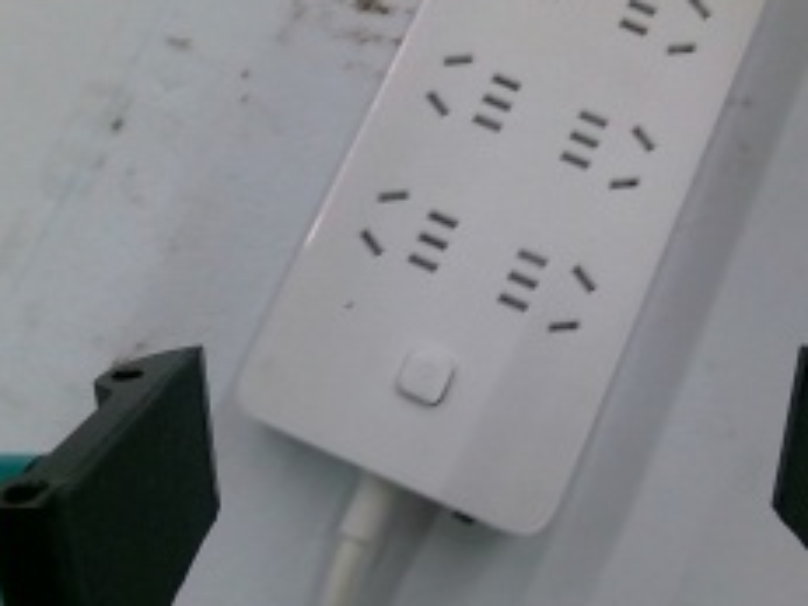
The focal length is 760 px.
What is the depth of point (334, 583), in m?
0.20
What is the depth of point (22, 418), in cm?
21.7
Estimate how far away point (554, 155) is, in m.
0.20
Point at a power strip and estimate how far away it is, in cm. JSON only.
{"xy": [442, 338], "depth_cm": 19.2}
